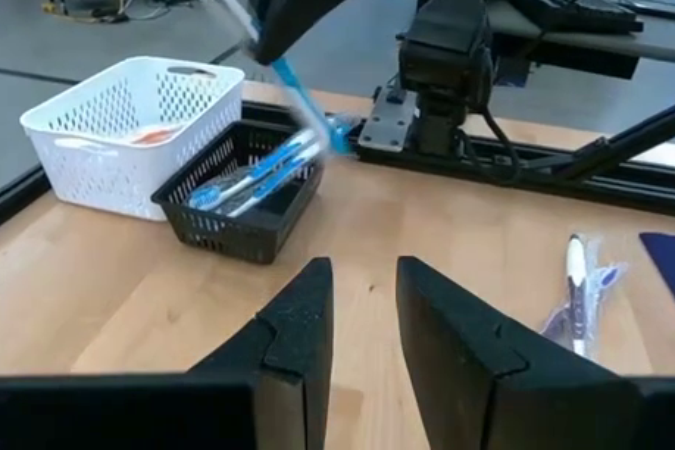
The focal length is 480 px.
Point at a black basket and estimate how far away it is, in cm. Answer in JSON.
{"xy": [246, 237], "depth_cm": 37.6}
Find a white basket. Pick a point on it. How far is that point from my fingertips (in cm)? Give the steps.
Where the fingertips would meet: at (361, 273), depth ≈ 11.0 cm
White basket: at (152, 90), depth ≈ 56.3 cm
Forward = object depth − fingertip depth = 56.3 − 11.0 = 45.3 cm
Right of the fingertips ≈ -20.6 cm
Down from the fingertips ≈ -13.7 cm
Distance = √(forward² + right² + down²) = √(45.3² + (-20.6)² + (-13.7)²) = 51.6 cm
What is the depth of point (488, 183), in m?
0.504
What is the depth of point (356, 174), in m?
0.515
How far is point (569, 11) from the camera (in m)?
0.737
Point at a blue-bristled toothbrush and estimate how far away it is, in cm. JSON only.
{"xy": [281, 177], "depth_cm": 42.8}
